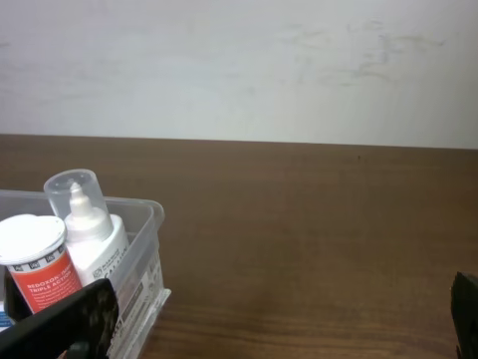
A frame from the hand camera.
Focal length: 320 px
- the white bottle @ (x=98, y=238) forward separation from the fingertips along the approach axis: 10.9 centimetres
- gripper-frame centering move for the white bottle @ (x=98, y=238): 11.8 centimetres to the left, then 5.7 centimetres down
